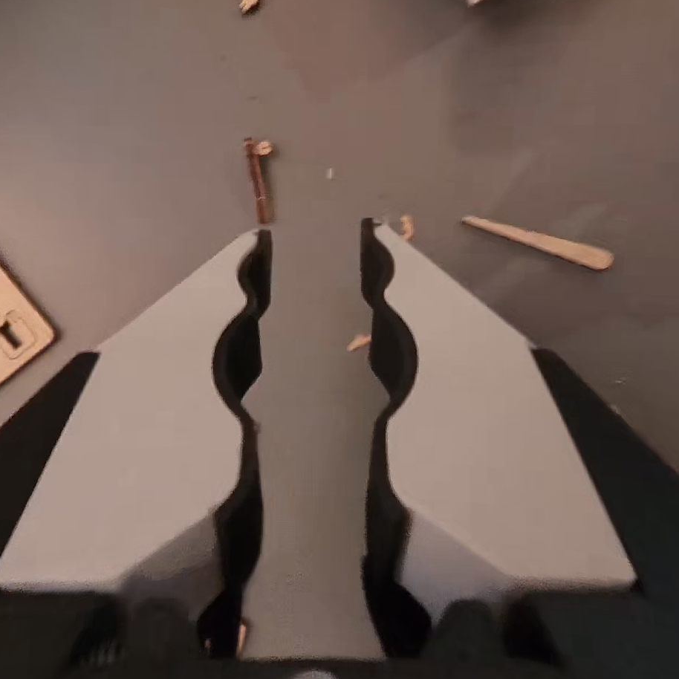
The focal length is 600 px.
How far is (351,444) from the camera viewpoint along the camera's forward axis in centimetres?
21.0

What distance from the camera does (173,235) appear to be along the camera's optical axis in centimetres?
20.4

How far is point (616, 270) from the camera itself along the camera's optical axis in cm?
21.6

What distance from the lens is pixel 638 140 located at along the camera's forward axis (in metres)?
0.215

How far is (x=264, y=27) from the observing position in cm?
20.5

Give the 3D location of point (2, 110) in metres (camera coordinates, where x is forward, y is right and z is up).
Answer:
(0.199, -0.118, 0.081)

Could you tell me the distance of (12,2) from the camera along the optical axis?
0.198 metres

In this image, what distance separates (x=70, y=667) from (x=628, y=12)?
0.833 feet

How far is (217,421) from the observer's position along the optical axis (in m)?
0.082

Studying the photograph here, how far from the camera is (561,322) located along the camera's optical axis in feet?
0.703

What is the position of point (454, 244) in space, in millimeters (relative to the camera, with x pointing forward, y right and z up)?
(211, 40, 35)

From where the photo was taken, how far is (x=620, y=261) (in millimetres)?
216

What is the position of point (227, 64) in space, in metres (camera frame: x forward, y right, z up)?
(0.204, -0.040, 0.099)
